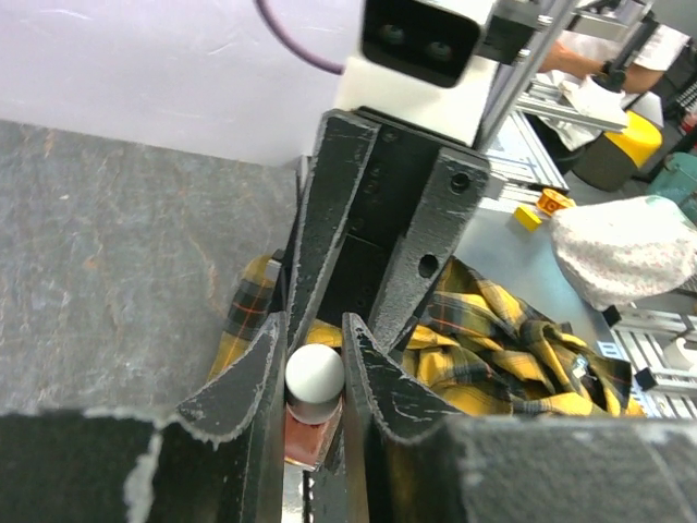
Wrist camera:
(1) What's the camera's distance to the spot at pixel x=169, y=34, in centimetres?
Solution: Approximately 66 centimetres.
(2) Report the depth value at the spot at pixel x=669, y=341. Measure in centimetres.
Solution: Approximately 79 centimetres.
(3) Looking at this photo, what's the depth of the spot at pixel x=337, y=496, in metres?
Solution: Approximately 0.48 metres.
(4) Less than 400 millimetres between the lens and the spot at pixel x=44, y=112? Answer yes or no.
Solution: No.
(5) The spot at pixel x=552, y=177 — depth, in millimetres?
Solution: Approximately 1061 millimetres.
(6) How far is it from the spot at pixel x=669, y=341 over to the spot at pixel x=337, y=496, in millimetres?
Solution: Approximately 631 millimetres.
